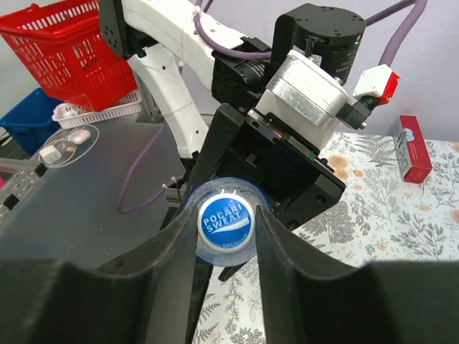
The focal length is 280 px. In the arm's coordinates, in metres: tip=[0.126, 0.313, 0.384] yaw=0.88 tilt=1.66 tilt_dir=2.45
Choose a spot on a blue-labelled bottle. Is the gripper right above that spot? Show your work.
Blue-labelled bottle: pixel (226, 201)
Where the gripper would land: below the image
Gap right in the image ≈ 0.001 m
Gap up in the image ≈ -0.003 m
Image right, in the arm's axes = (cos(yaw), sin(yaw)) = (cos(0.88), sin(0.88)) = (0.637, 0.771)
Image up, in the arm's axes = (-sin(yaw), cos(yaw)) = (-0.771, 0.637)
Move = gap right × image right + gap up × image up = 0.001 × (0.637, 0.771) + (-0.003) × (-0.771, 0.637) = (0.003, -0.001) m
Goal = tip + move = (0.126, 0.313) + (0.003, -0.001) = (0.129, 0.312) m
Distance to move = √(0.003² + (-0.001)²) = 0.003 m
Lined up (within 0.02 m)? 0.003 < 0.02, so yes
